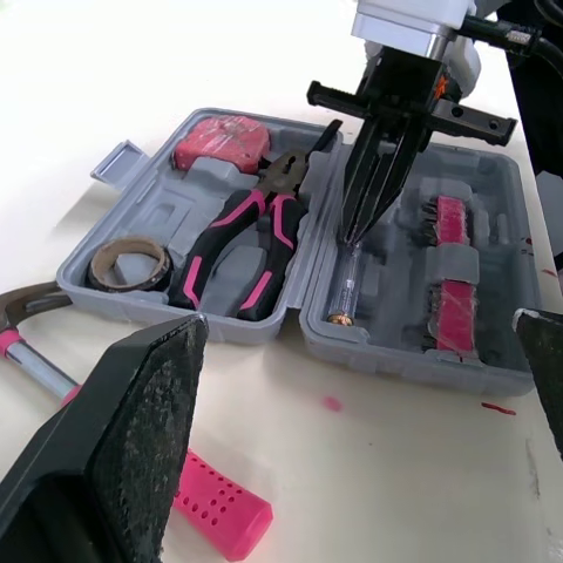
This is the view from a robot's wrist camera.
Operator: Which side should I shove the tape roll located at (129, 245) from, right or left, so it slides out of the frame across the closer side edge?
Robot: right
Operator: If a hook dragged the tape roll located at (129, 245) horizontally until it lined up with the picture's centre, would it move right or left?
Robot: right
